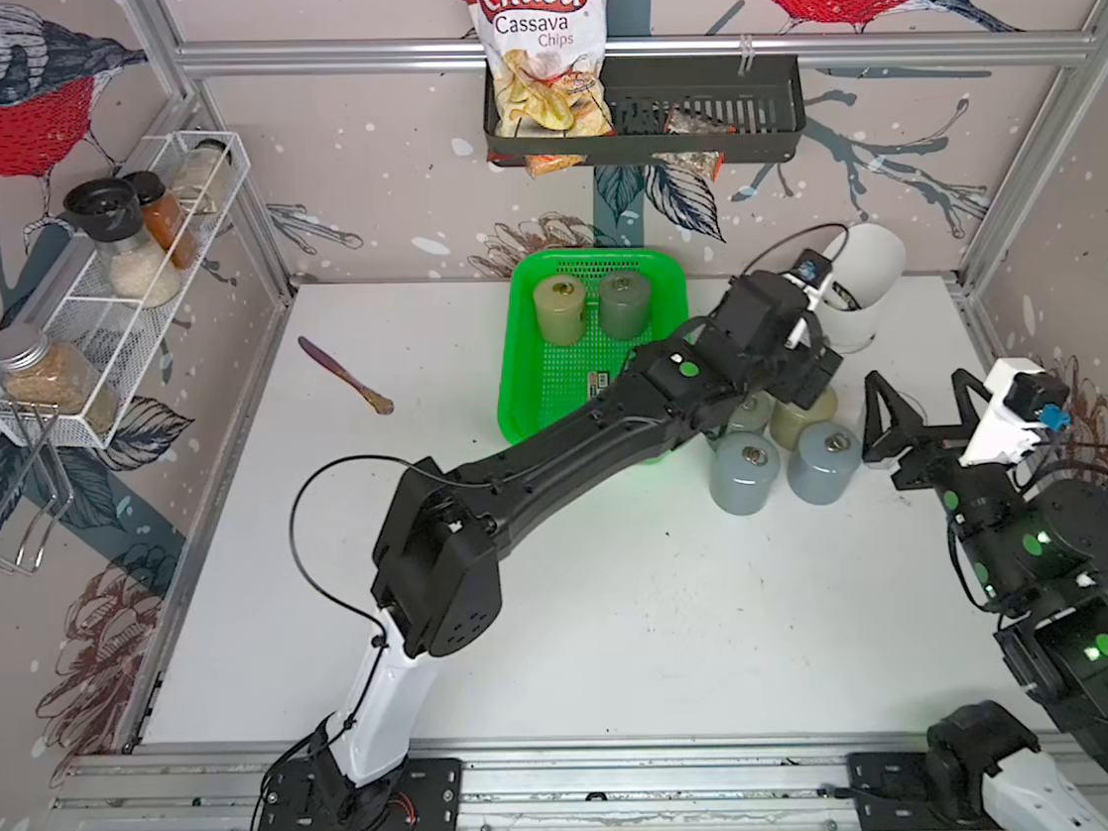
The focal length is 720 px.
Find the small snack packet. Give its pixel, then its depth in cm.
(684, 123), 92.5 cm
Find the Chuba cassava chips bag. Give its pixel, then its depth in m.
(543, 49), 0.852 m
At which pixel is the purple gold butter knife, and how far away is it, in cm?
(382, 405), 106.9 cm
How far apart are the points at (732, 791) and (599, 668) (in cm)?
18.5
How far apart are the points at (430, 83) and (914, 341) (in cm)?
83.9
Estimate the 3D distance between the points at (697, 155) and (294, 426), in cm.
68.6
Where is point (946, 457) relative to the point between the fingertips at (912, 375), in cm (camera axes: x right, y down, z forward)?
-1.2, 6.2, -9.0
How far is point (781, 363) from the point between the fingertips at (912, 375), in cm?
11.9
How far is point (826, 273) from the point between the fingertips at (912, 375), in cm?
12.3
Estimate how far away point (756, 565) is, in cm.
90.9
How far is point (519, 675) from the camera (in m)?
0.833
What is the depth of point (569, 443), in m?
0.539
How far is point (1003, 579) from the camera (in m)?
0.544
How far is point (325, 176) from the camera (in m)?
1.121
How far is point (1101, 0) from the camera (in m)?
0.908
